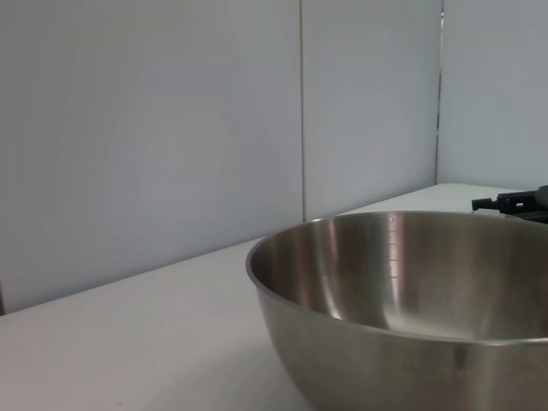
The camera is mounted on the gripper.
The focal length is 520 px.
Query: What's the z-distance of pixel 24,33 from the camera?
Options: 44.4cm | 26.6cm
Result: 44.4cm
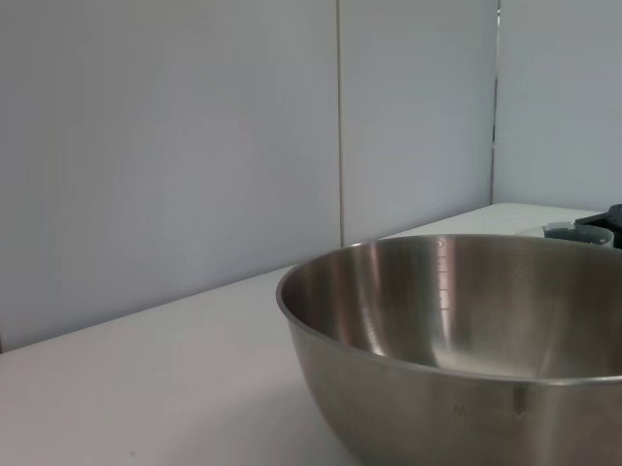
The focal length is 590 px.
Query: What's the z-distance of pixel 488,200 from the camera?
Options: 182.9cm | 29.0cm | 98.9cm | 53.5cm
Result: 98.9cm
